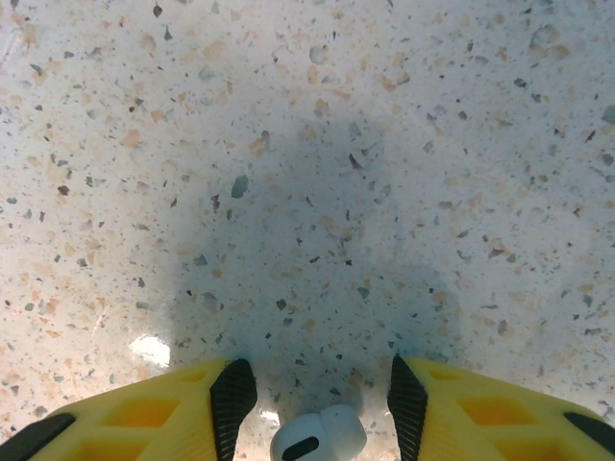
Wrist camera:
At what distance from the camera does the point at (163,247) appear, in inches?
I'd say 3.5 in.
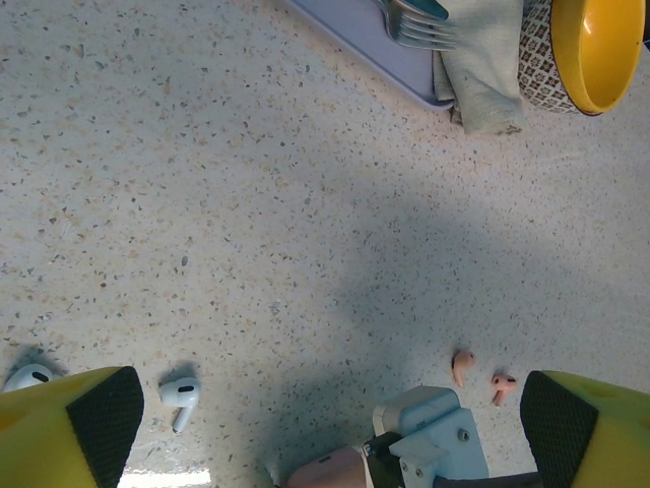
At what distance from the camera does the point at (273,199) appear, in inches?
I'd say 9.6 in.
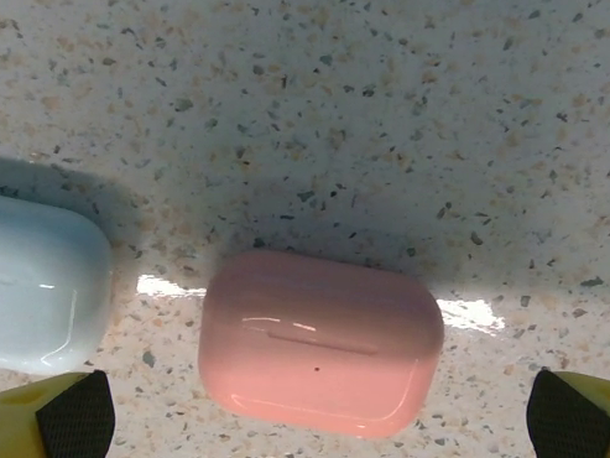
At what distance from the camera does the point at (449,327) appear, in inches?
I'd say 5.2 in.
